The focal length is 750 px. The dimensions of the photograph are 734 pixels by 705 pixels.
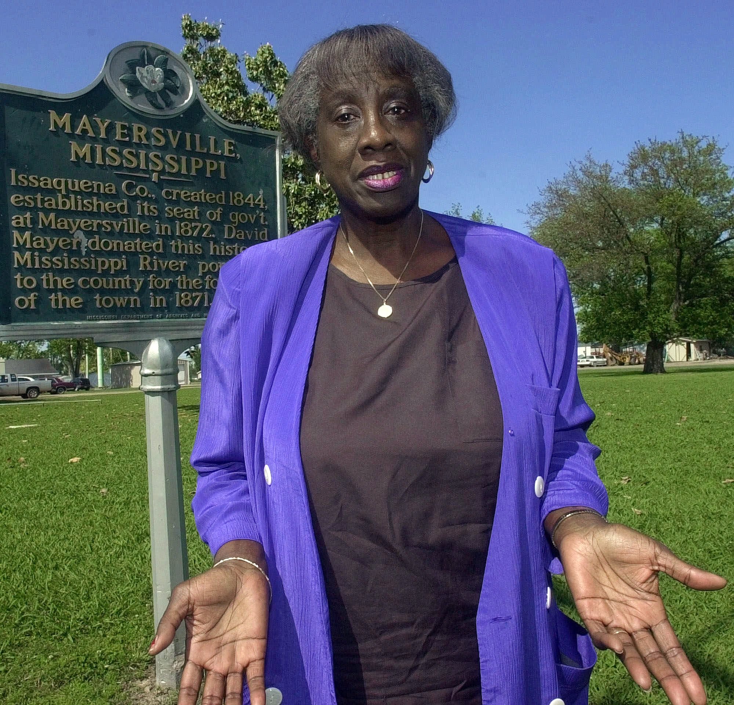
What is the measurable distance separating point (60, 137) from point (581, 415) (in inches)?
103

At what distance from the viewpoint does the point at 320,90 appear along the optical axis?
1.83 m

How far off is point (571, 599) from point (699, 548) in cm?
108

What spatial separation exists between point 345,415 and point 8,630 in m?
3.20

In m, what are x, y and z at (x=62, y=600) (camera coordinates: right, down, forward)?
(-1.73, 1.40, 4.25)

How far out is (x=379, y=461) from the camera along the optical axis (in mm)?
1549

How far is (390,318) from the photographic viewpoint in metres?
1.71

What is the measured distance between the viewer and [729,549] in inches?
183

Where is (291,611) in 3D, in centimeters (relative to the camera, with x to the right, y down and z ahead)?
(-16, 54, 157)

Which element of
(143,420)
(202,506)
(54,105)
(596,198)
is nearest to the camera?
(202,506)

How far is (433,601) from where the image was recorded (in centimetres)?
157

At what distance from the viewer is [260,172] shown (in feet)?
12.5

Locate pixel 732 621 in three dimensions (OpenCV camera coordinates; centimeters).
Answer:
(177, 130, 363)

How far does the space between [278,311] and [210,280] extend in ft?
6.90

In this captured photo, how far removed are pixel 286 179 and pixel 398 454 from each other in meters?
9.61

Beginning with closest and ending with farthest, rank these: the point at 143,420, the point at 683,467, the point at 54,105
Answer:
the point at 54,105
the point at 683,467
the point at 143,420

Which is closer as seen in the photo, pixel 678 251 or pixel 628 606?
pixel 628 606

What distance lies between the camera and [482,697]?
5.10ft

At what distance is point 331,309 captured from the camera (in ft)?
5.76

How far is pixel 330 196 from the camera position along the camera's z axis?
12188mm

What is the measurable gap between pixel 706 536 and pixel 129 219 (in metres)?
4.04

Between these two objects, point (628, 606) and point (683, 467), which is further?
point (683, 467)
